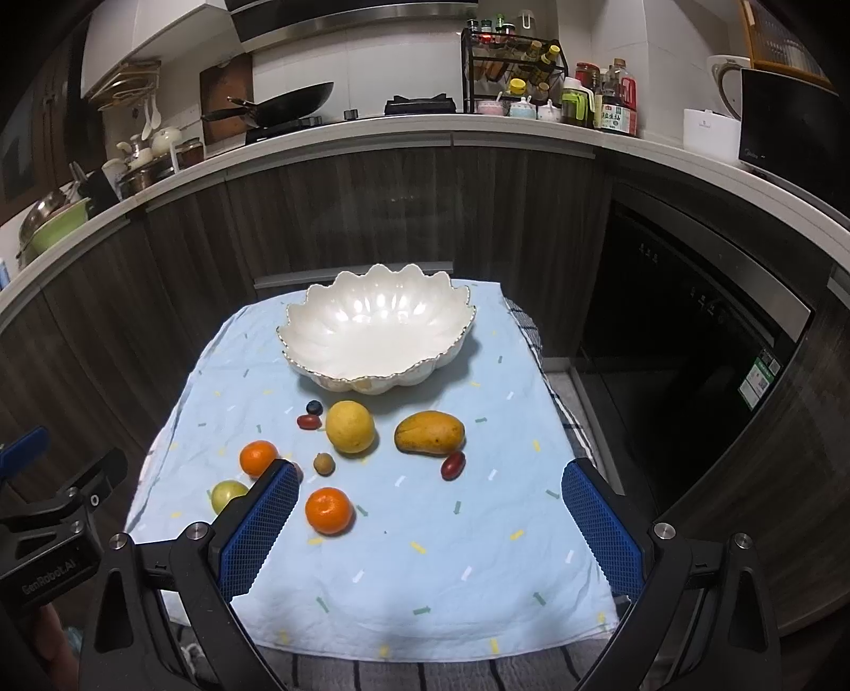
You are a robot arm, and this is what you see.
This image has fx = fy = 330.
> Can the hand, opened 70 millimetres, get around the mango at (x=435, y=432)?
yes
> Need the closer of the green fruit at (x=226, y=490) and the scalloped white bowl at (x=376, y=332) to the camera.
the green fruit
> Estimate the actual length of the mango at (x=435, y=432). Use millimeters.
75 millimetres
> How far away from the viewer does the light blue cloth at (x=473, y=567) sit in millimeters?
251 millimetres
